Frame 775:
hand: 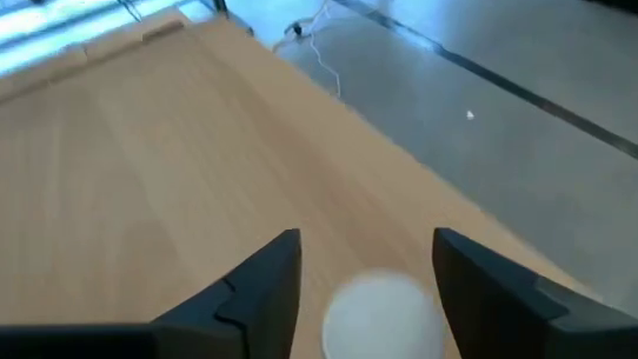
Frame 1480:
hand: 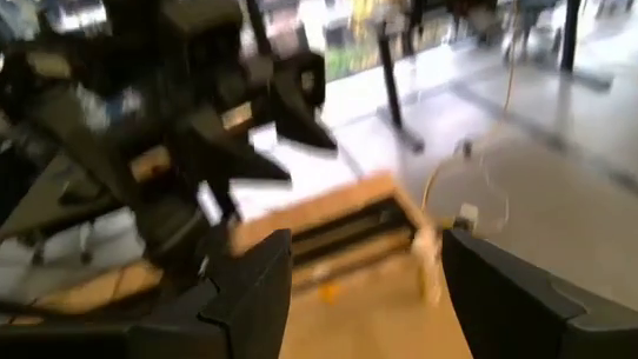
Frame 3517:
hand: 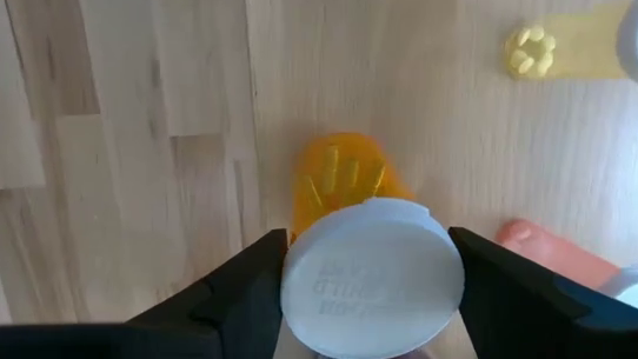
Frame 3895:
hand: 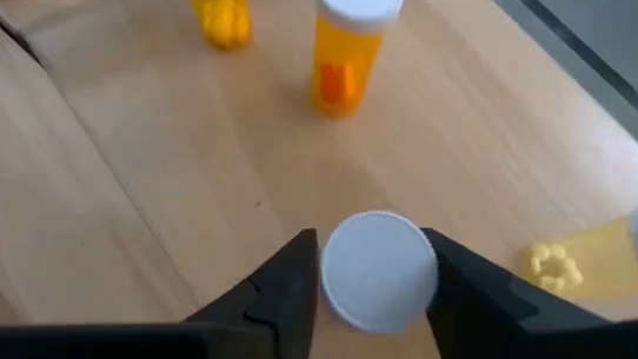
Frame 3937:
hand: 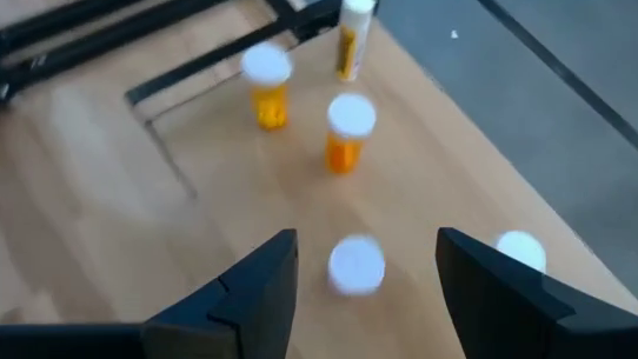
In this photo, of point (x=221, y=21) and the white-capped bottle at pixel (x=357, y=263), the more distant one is point (x=221, y=21).
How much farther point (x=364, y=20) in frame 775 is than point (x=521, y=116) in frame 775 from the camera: 0.68 meters.
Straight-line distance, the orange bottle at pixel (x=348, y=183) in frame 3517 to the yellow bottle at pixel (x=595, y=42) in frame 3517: 0.09 meters.
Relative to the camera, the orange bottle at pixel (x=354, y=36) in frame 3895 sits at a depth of 0.12 meters.
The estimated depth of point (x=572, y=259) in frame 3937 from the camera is 0.25 meters.
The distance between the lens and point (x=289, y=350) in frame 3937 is 0.22 meters.
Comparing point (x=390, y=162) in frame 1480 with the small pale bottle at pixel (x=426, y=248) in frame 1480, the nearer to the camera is the small pale bottle at pixel (x=426, y=248) in frame 1480.
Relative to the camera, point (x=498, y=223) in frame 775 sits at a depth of 0.16 meters.
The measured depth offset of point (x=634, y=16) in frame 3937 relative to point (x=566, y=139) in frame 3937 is 0.29 meters.
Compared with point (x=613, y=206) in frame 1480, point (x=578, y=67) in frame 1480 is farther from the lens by 1.14 meters.
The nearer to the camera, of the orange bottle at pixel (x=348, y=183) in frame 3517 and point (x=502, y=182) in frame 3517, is the orange bottle at pixel (x=348, y=183) in frame 3517.
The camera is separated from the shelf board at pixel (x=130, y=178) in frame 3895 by 0.15 meters.
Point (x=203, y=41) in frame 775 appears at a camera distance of 0.28 meters.
